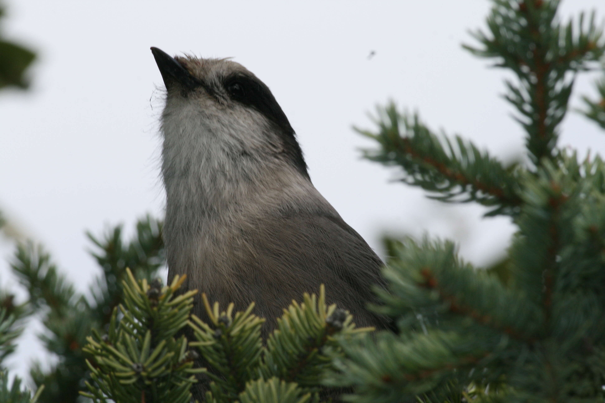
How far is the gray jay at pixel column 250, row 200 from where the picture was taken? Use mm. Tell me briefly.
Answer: Around 288 millimeters.
